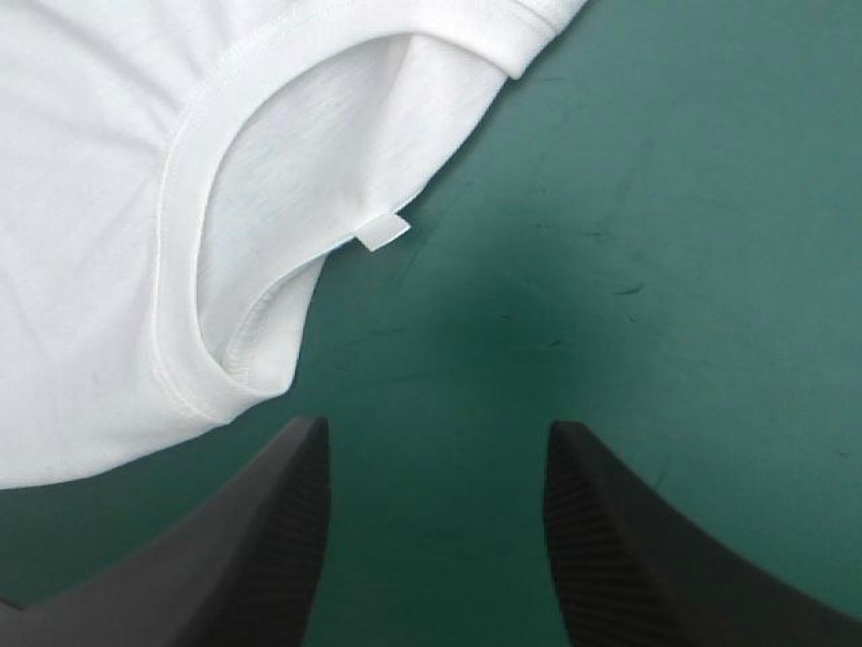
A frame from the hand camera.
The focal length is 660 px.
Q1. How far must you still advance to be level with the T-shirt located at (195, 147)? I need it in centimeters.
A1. The T-shirt located at (195, 147) is 14.5cm ahead.

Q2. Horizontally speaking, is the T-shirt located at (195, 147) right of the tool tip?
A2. no

